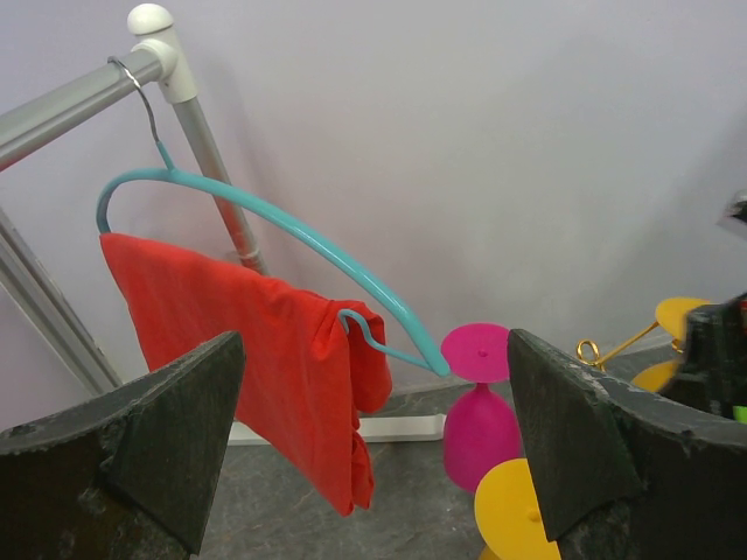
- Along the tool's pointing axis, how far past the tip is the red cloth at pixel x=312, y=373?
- Looks like 0.074 m.
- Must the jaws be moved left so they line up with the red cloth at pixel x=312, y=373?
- yes
